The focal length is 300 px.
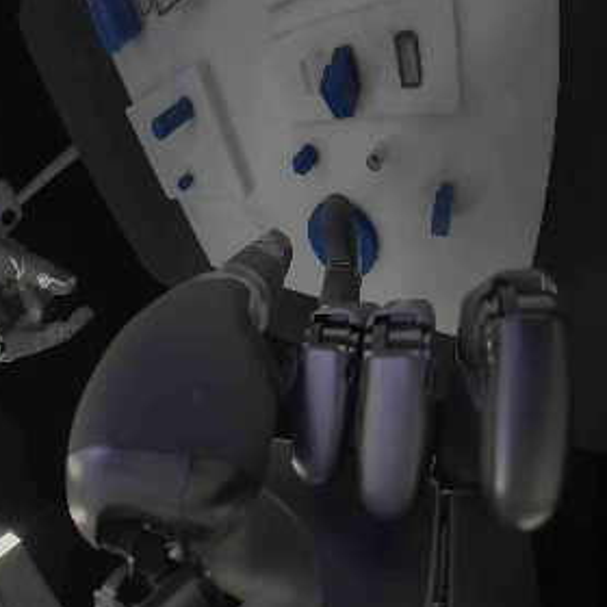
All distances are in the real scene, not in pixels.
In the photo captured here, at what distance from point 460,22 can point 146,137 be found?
286mm

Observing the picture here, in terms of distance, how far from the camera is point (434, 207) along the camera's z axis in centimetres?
16.6

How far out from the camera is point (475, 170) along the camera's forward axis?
0.502ft

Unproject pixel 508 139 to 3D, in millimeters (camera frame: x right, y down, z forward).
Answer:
(115, -70, 132)

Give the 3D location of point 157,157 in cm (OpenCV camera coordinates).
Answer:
(-15.3, -12.2, 27.2)

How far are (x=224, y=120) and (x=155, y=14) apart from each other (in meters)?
0.10

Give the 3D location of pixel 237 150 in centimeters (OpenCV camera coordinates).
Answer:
(-5.5, -10.2, 23.0)

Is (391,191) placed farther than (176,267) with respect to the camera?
No

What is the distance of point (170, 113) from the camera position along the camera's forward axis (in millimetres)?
196

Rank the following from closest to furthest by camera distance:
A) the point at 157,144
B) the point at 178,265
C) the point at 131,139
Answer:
the point at 157,144 → the point at 131,139 → the point at 178,265

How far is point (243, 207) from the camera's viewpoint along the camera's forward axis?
273 mm

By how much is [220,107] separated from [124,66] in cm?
13.4

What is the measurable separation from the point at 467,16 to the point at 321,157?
0.12 m

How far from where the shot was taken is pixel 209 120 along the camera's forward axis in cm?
21.0

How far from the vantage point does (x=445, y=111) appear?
134 mm

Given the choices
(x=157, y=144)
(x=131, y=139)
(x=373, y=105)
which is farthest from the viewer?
(x=131, y=139)

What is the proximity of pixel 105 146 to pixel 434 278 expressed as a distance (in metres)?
0.45

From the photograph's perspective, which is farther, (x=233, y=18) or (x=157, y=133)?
(x=157, y=133)

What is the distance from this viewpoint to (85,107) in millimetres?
313

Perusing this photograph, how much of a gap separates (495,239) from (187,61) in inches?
10.00

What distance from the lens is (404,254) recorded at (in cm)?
22.1

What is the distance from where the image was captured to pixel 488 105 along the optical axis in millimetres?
127

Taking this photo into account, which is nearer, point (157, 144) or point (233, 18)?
point (233, 18)
